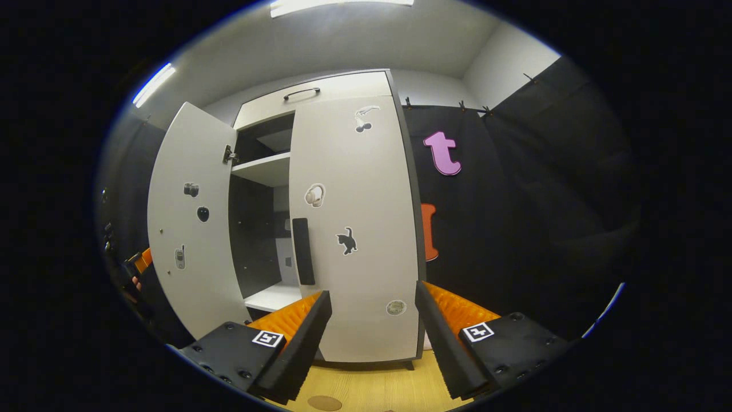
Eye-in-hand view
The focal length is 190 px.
Prompt: Could you check if the cabinet at (320, 91) is closer to the camera than 20 centimetres?
Response: Nope

Prompt: Which is more close to camera, the point at (453, 229) or the point at (369, 254)?
Response: The point at (369, 254)

Prompt: Is the point at (293, 285) in excess of 30 centimetres from the lens?
Response: Yep

Prompt: Which is at less depth: the point at (279, 166) or the point at (427, 220)?
Response: The point at (279, 166)

Prompt: Is the point at (503, 115) more in the foreground than the point at (221, 285)?
Response: Nope

